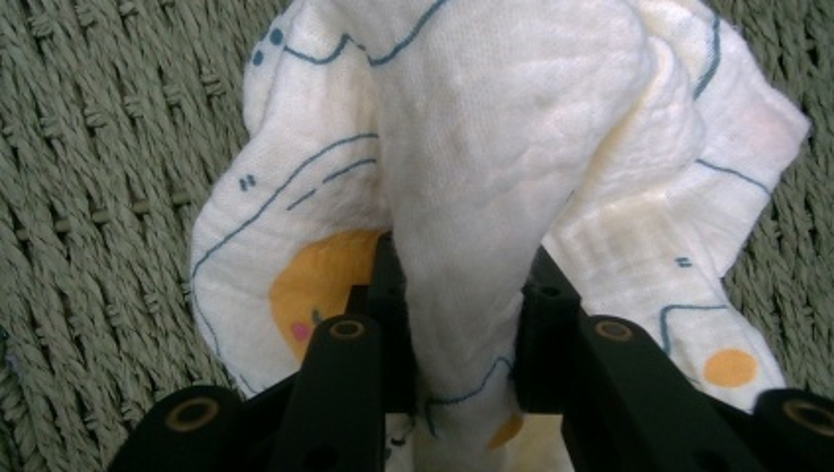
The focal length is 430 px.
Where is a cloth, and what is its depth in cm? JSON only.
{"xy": [494, 126], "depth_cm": 6.9}
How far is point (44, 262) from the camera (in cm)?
11.2
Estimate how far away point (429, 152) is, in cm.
7.2
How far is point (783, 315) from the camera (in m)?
0.120
